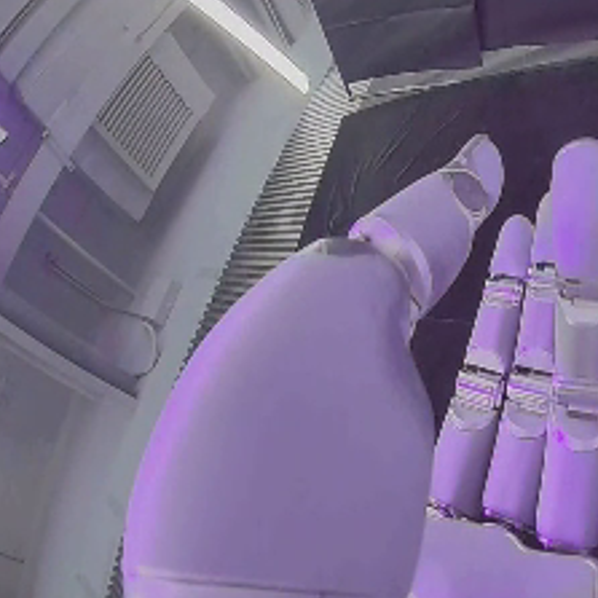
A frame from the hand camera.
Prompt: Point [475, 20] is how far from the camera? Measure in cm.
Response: 99.9

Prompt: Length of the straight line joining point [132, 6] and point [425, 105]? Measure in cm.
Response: 130.1

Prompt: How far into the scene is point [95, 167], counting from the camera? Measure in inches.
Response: 64.3

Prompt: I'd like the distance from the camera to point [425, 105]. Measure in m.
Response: 1.161

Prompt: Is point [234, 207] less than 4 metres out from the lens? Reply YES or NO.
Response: YES

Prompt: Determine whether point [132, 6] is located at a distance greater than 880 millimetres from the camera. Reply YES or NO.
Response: YES

